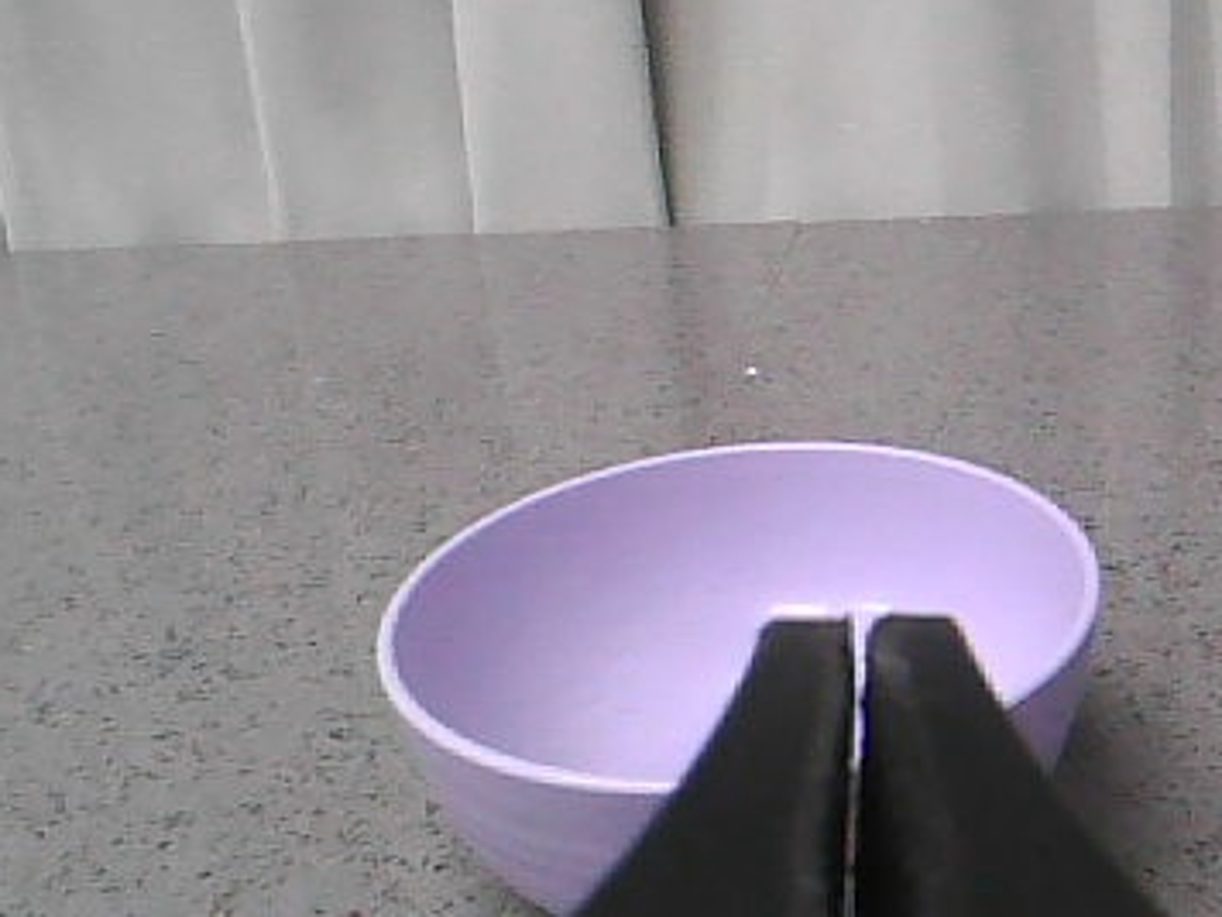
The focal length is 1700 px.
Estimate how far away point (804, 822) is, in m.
0.088
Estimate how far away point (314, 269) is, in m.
0.763
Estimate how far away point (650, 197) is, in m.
0.794
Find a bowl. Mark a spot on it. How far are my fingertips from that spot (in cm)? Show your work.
Where the fingertips would meet: at (859, 744), depth ≈ 12.0 cm
Bowl: at (564, 654), depth ≈ 35.3 cm
Ahead = object depth − fingertip depth = 35.3 − 12.0 = 23.3 cm
Right of the fingertips ≈ -6.1 cm
Down from the fingertips ≈ 3.9 cm
Straight-line distance = √(ahead² + right² + down²) = √(23.3² + (-6.1)² + 3.9²) = 24.4 cm
